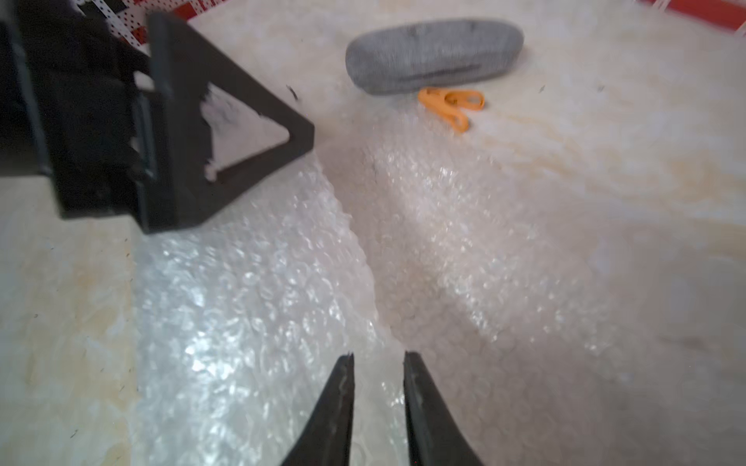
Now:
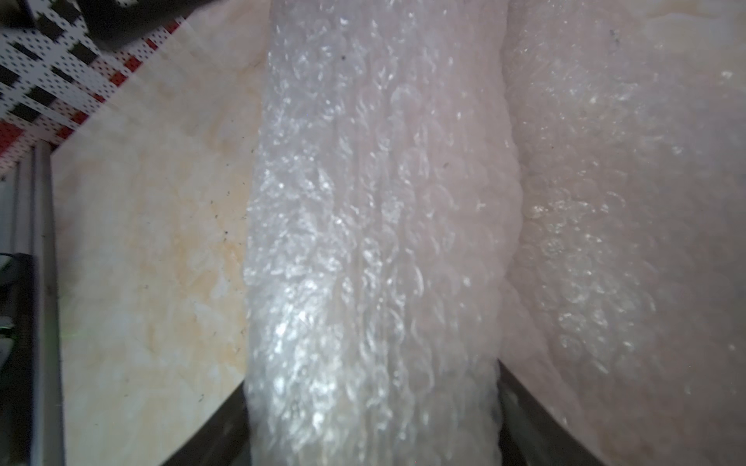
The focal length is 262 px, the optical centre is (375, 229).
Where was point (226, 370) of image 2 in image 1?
[106, 406]
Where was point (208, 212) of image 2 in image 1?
[120, 249]
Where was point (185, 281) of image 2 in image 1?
[81, 315]
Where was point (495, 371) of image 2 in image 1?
moved
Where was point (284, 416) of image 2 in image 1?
moved
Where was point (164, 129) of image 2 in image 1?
hidden
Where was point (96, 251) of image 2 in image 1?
out of view
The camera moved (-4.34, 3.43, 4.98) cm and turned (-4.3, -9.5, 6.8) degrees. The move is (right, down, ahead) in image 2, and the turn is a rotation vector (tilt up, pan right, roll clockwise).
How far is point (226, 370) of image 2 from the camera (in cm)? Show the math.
Same point in image 1: (106, 406)
Lens distortion: small, but non-square pixels can throw off triangulation
Depth by eye ~ 15.6 cm
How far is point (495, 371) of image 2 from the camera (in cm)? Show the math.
Same point in image 1: it moved, so can't triangulate
Depth by eye ~ 7.2 cm
